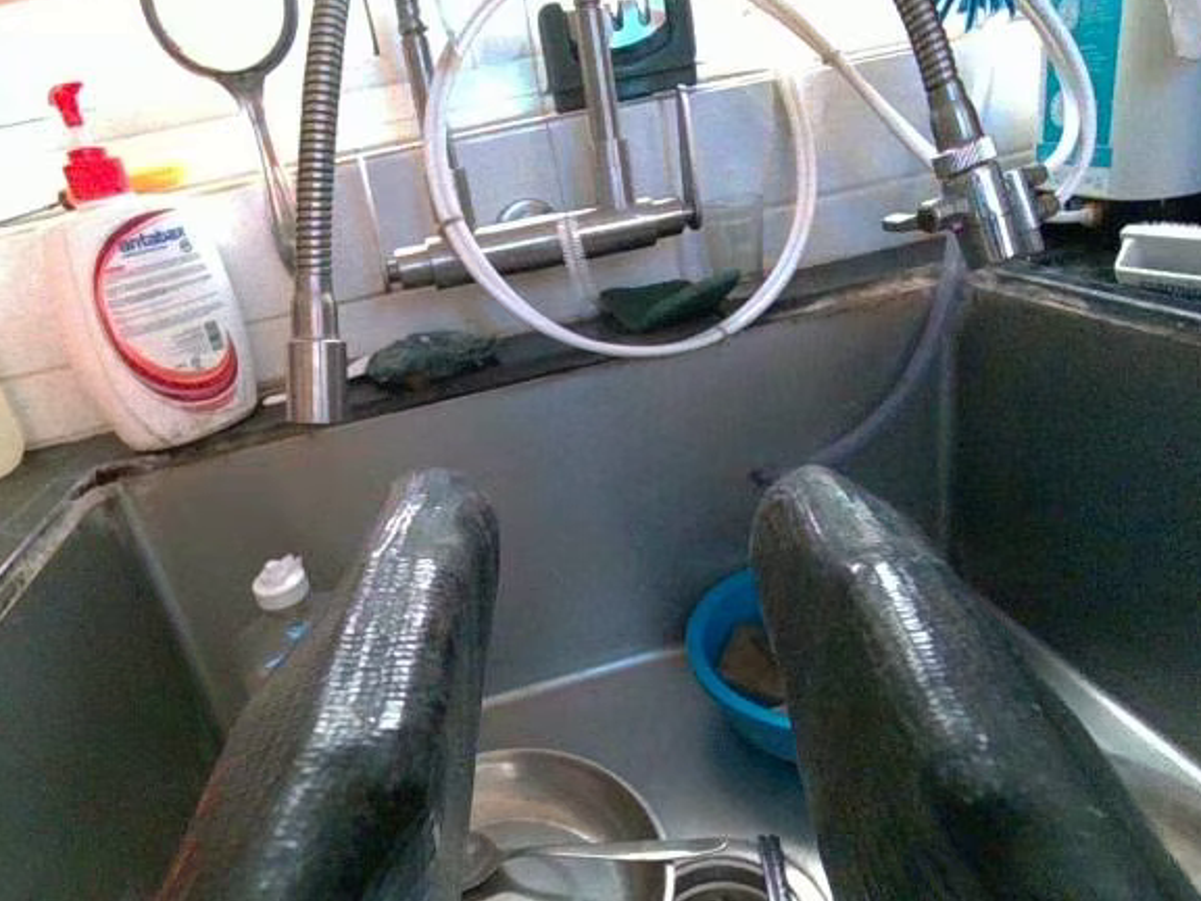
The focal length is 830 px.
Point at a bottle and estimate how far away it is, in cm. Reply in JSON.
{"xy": [153, 322], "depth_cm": 44.0}
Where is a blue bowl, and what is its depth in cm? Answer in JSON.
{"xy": [732, 603], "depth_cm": 53.3}
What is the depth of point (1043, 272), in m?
0.452
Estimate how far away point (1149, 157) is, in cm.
42.9
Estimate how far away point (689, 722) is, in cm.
49.9
